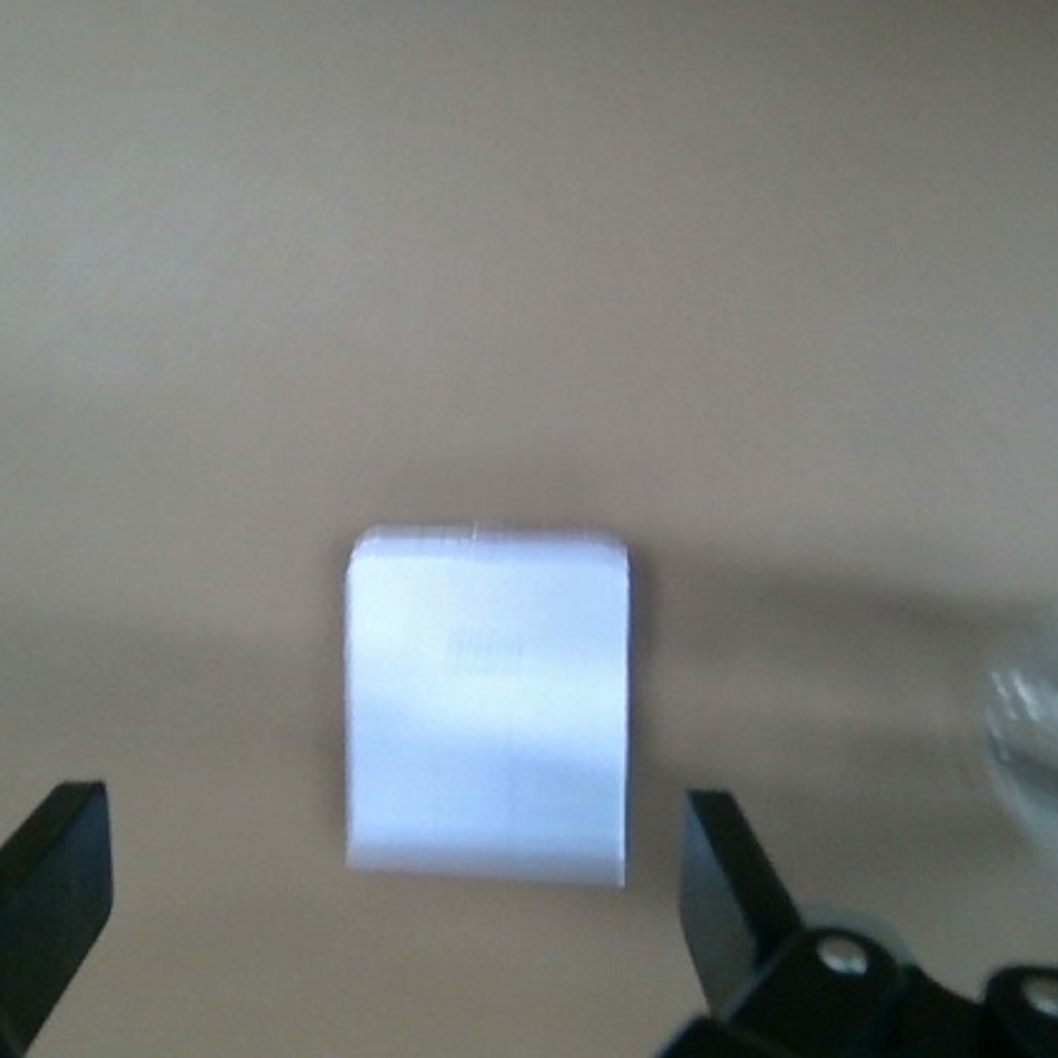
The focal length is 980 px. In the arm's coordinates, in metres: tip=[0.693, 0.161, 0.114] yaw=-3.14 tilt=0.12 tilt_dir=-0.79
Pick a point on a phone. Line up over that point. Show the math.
Phone: at (487, 706)
Where the gripper would land: (459, 665)
Offset right in the picture ≈ 0.007 m
Offset up in the picture ≈ -0.012 m
Picture right, in the arm's axes = (cos(yaw), sin(yaw)) = (cos(-3.14), sin(-3.14)) = (-1.000, -0.002)
Picture up, in the arm's axes = (-sin(yaw), cos(yaw)) = (0.002, -1.000)
Move = offset right × picture right + offset up × picture up = 0.007 × (-1.000, -0.002) + (-0.012) × (0.002, -1.000) = (-0.007, 0.012) m
Target = tip + move = (0.693, 0.161) + (-0.007, 0.012) = (0.686, 0.173) m
Length of the move = √((-0.007)² + 0.012²) = 0.014 m
Lined up to begin with (within 0.02 m)? 0.014 < 0.02, so yes
